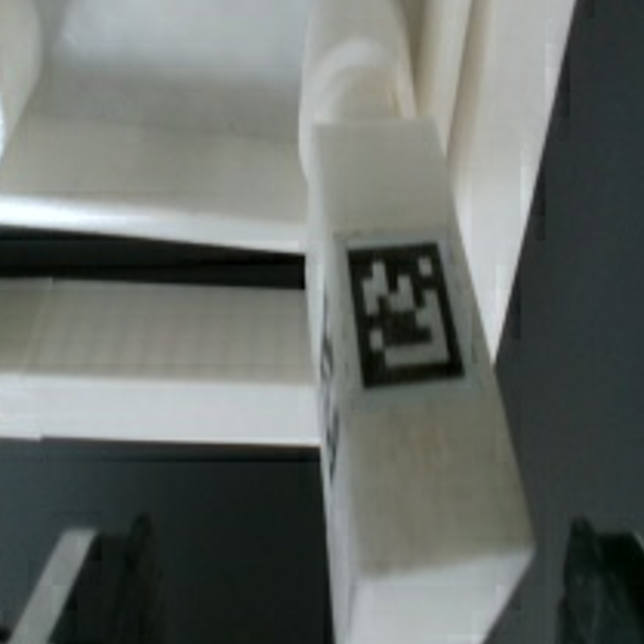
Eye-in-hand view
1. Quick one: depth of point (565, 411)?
228 millimeters.
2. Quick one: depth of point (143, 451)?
246 millimeters.
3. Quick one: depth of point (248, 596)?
303 millimeters.
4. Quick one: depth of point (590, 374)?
218 millimeters.
